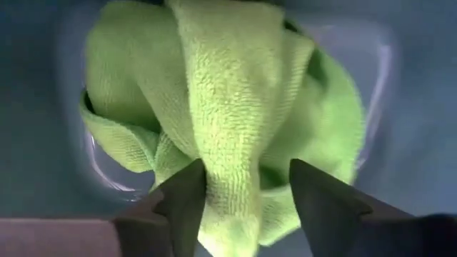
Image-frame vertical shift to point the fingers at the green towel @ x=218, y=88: Up
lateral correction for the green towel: Left
